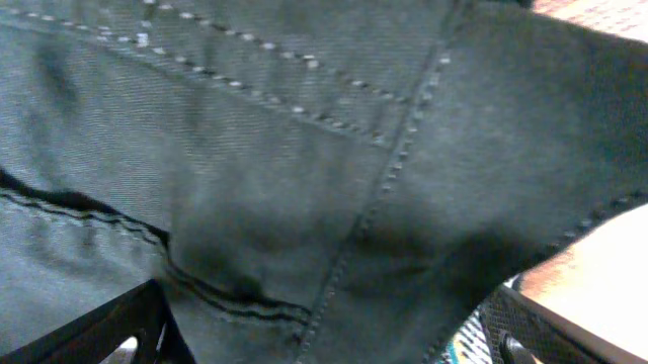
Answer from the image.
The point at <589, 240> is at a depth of 8.8 centimeters.
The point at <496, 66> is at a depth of 6.7 centimeters.
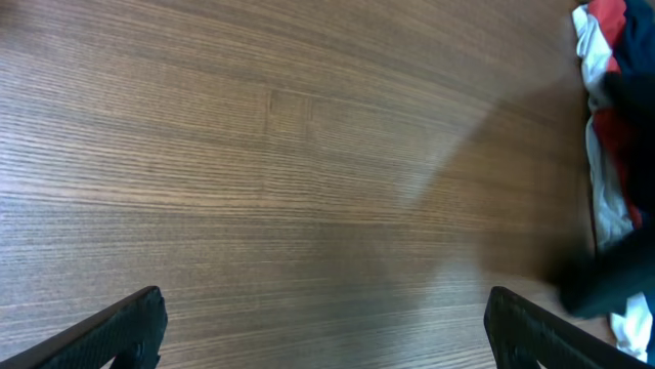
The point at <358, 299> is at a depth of 28.5 centimeters.
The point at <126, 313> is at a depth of 7.7 centimeters.
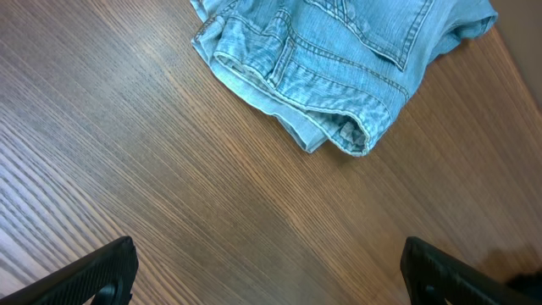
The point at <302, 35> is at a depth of 27.0 centimeters.
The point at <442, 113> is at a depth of 35.5 centimeters.
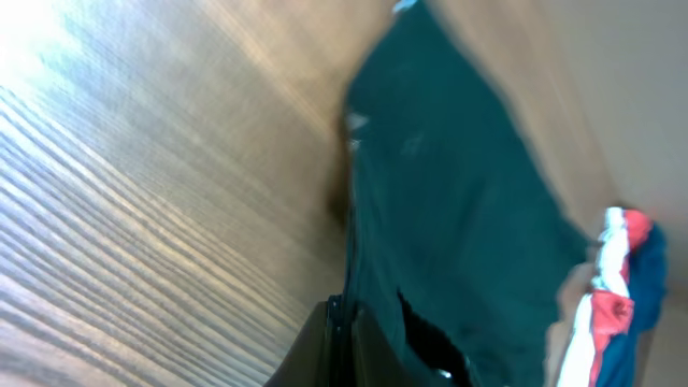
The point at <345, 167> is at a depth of 31.8 centimeters.
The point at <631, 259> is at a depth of 68.8 centimeters.
